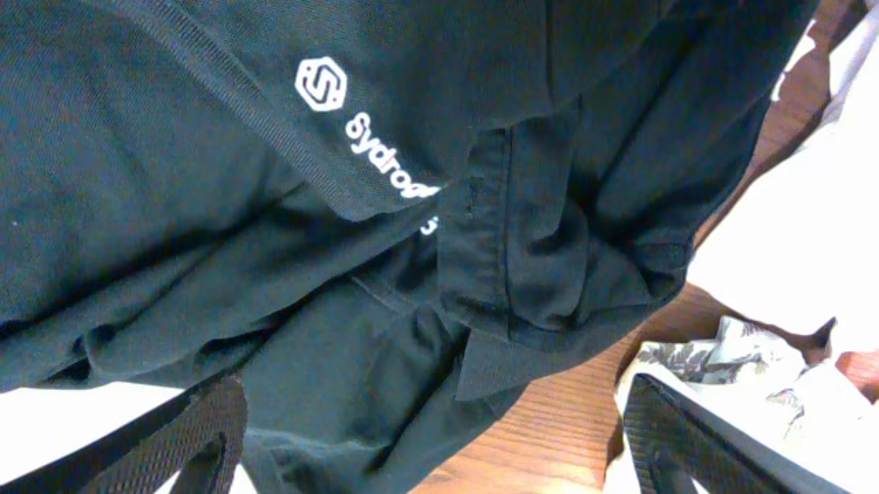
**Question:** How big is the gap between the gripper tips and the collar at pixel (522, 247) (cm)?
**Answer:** 9.9 cm

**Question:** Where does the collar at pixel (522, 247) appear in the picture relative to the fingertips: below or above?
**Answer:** above

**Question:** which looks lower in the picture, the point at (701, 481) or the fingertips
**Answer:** the point at (701, 481)

